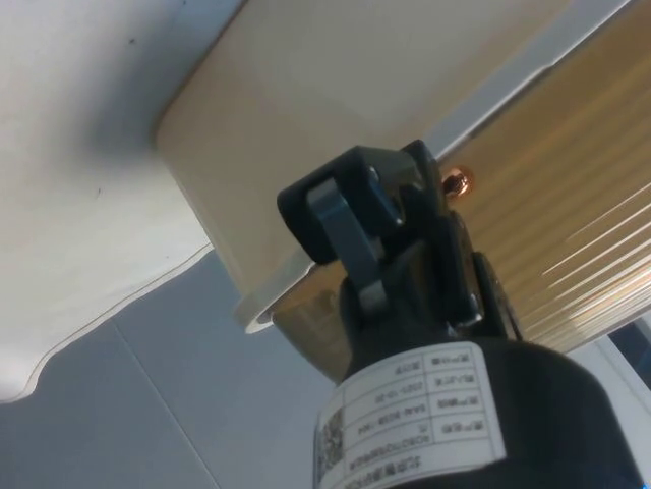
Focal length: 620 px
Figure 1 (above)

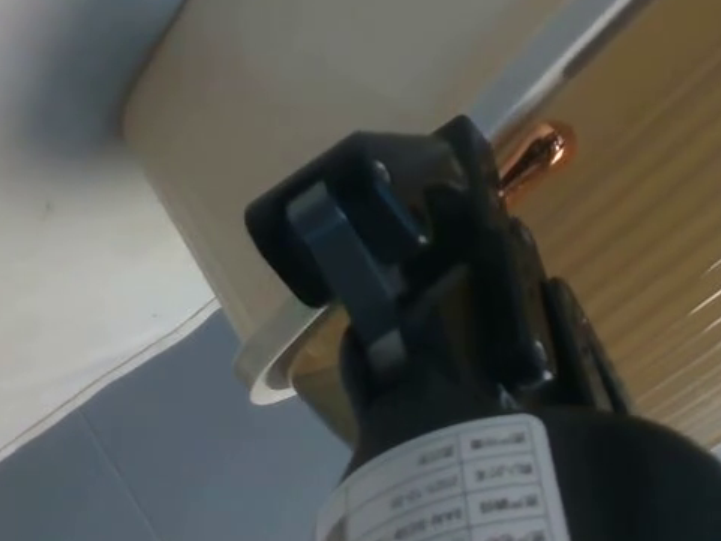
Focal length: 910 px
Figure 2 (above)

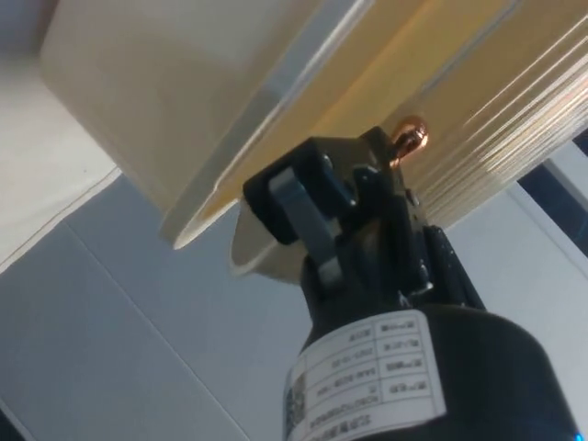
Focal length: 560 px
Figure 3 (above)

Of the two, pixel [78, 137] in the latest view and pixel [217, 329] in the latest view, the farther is pixel [217, 329] in the latest view.
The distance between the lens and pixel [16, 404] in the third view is 153.6 centimeters.
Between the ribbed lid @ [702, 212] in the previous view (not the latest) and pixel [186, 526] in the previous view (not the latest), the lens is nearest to the ribbed lid @ [702, 212] in the previous view (not the latest).
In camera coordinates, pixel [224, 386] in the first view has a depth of 149.0 centimeters.
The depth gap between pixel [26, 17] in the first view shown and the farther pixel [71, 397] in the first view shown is 125.9 centimeters.
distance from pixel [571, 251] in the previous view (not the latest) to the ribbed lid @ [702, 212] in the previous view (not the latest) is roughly 3.8 centimeters
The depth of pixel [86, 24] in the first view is 27.0 centimeters.
